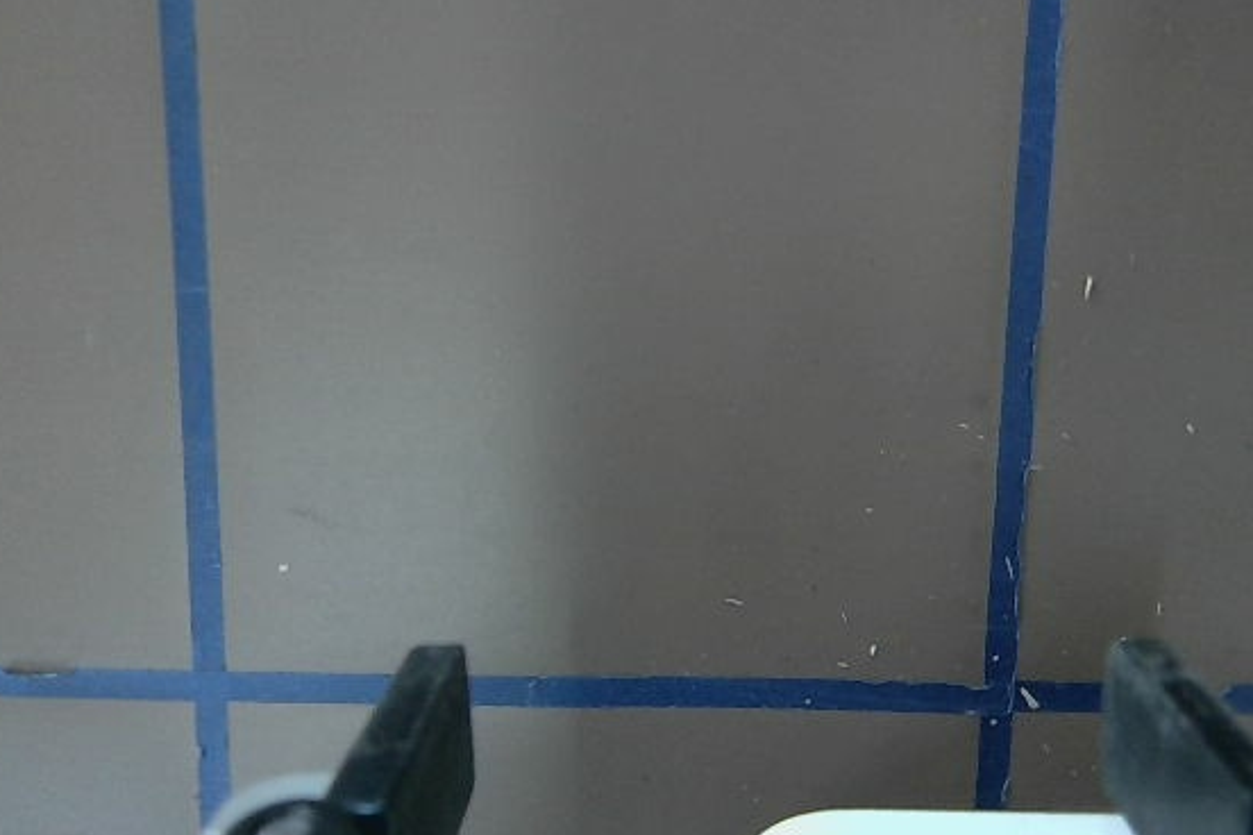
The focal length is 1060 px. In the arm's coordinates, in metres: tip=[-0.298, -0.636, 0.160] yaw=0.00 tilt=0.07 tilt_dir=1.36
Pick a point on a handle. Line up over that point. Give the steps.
Handle: at (940, 833)
Where the gripper would land: (754, 456)
Error right in the image ≈ 0.026 m
Error up in the image ≈ -0.034 m
Image right, in the arm's axes = (cos(yaw), sin(yaw)) = (cos(0.00), sin(0.00)) = (1.000, 0.000)
Image up, in the arm's axes = (-sin(yaw), cos(yaw)) = (0.000, 1.000)
Move = error right · image right + error up · image up = 0.026 · (1.000, 0.000) + (-0.034) · (0.000, 1.000) = (0.026, -0.034) m
New position = tip + move = (-0.298, -0.636) + (0.026, -0.034) = (-0.272, -0.670) m
Distance to move = √(0.026² + (-0.034)²) = 0.043 m
Lined up before moving (within 0.02 m)? 0.043 ≥ 0.02, so no
